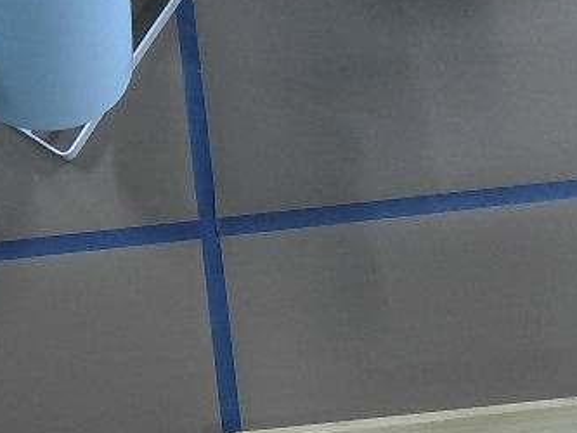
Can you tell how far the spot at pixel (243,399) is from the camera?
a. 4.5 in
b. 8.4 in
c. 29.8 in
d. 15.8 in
d. 15.8 in
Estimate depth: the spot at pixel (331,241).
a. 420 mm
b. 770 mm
a. 420 mm
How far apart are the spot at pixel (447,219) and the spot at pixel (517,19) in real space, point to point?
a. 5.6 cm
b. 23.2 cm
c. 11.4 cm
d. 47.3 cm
c. 11.4 cm
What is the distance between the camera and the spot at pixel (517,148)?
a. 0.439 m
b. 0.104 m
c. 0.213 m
a. 0.439 m
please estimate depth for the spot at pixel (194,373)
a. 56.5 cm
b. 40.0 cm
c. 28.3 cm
b. 40.0 cm
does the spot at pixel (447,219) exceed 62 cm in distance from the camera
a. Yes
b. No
b. No
